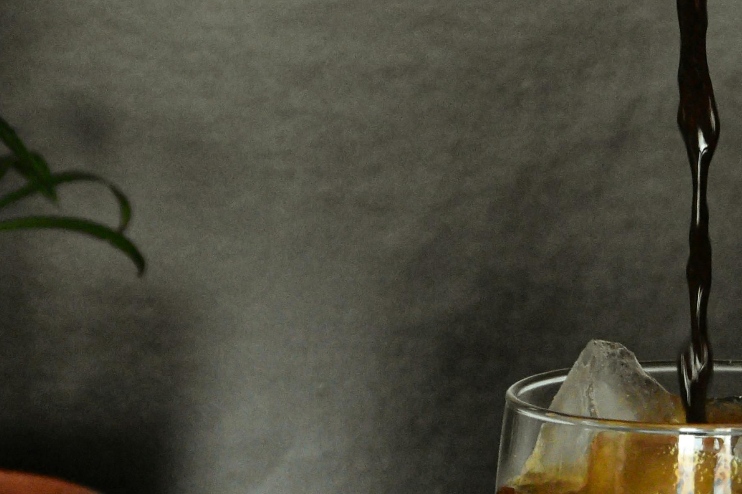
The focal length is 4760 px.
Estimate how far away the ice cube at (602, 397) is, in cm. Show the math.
Endpoints: (524, 477), (641, 365)
True size ≈ 3.3 cm
Size in pixels = √((641 - 524)² + (477 - 365)²) = 162 px
Depth = focal length · true size / size in pixels = 4760 · 3.3 / 162 = 97.0 cm
